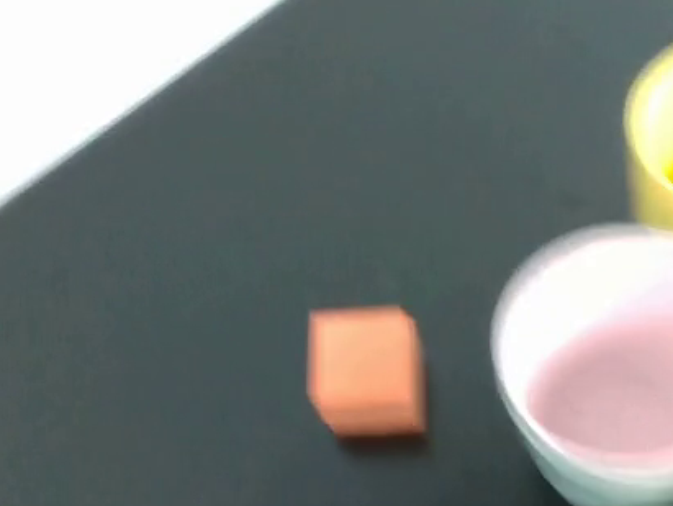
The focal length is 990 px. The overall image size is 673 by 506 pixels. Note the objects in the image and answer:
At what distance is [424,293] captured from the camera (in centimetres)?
43.3

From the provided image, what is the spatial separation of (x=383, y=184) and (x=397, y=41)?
91mm

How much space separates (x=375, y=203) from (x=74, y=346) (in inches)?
5.89

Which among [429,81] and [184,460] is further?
[429,81]

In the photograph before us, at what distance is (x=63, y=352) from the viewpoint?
45.1 cm

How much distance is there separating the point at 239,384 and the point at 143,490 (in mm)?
57

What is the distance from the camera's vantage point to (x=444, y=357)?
0.415 meters

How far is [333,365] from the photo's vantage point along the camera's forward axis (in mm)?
377

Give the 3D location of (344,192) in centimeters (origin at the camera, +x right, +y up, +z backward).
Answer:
(0.4, 2.9, -47.1)

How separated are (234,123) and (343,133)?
0.057m

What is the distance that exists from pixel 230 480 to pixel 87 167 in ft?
0.620

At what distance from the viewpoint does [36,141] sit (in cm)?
55.3

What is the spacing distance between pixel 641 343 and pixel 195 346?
190 mm

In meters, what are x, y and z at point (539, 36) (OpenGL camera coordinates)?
(0.103, 0.110, -0.501)

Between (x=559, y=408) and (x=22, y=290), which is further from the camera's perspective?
(x=22, y=290)

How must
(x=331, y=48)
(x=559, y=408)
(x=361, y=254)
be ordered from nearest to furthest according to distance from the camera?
(x=559, y=408), (x=361, y=254), (x=331, y=48)

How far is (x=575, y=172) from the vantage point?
17.82 inches

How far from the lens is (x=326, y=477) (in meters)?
0.397

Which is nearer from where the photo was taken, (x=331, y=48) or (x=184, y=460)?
(x=184, y=460)

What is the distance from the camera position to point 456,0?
525 mm

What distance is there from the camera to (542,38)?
500mm

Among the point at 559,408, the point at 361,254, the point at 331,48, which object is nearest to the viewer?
the point at 559,408

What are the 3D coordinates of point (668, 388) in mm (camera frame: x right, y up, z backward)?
(126, -52, -375)
